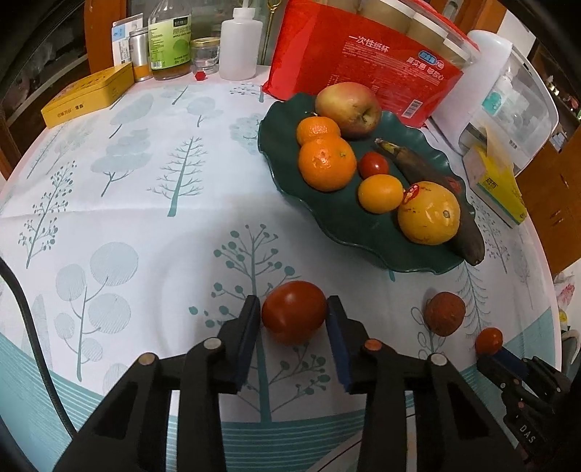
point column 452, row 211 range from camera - 13.7cm
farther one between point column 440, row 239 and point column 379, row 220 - point column 379, row 220
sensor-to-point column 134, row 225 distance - 13.7cm
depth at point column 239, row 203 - 16.3cm
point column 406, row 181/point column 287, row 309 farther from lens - point column 406, row 181
